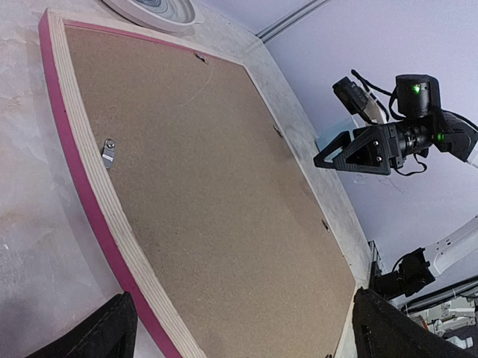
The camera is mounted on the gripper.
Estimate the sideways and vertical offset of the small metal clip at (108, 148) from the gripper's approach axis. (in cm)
8.5 cm to the left, then 3.7 cm up
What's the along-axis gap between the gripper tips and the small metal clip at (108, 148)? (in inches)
3.4 in
